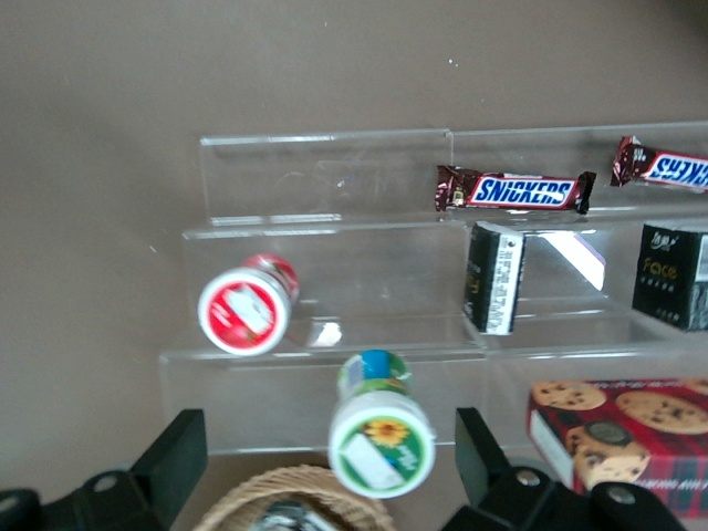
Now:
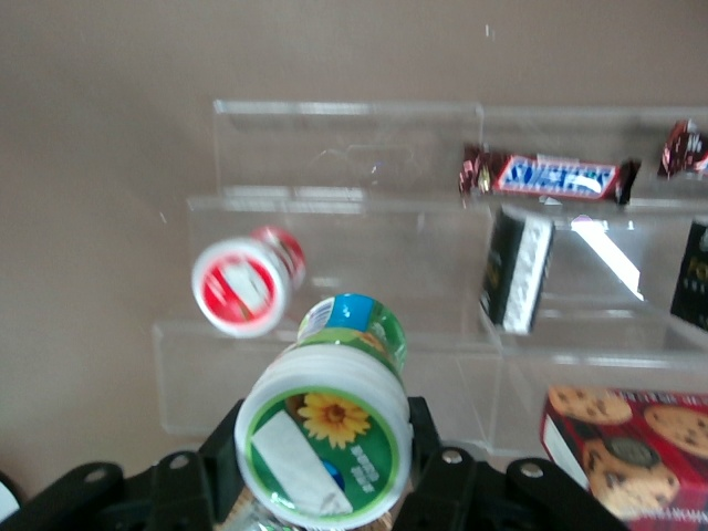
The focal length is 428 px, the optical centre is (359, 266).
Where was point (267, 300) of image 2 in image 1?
[270, 322]
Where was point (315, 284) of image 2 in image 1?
[308, 302]
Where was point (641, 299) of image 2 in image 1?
[605, 296]
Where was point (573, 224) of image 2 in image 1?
[541, 233]
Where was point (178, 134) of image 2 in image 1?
[165, 168]
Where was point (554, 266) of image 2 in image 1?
[527, 272]
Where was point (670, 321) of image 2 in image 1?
[633, 315]
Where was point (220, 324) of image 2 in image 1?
[227, 348]
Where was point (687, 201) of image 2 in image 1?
[638, 206]
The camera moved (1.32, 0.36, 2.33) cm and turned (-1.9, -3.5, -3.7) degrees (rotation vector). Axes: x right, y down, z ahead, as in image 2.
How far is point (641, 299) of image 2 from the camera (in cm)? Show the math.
Same point in image 1: (605, 296)
Lens distortion: small
With the camera's turn undone = (605, 296) rotated by (1.9, 3.5, 3.7) degrees = (638, 300)
Parallax in x = 638 − 641 = -3 px, too small to triangulate
Estimated depth ≈ 41.0 cm
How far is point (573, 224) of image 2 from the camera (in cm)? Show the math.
Same point in image 1: (541, 233)
Lens distortion: small
With the camera's turn undone = (541, 233) rotated by (1.9, 3.5, 3.7) degrees = (576, 231)
Parallax in y = 231 − 224 = 7 px, too small to triangulate
Estimated depth ≈ 39.8 cm
